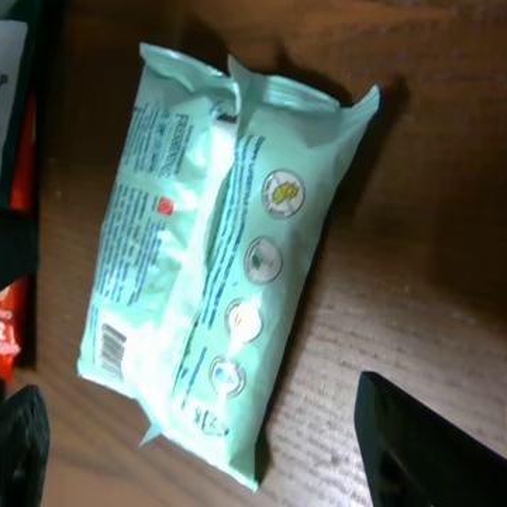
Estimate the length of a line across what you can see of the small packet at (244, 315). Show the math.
True size ~ 11.9 cm
Endpoints: (207, 461), (303, 85)
Size in pixels = sqrt((303 - 207)**2 + (461 - 85)**2) = 388 px
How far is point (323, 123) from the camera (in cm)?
12.5
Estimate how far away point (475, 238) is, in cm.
11.4
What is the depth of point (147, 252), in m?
0.150
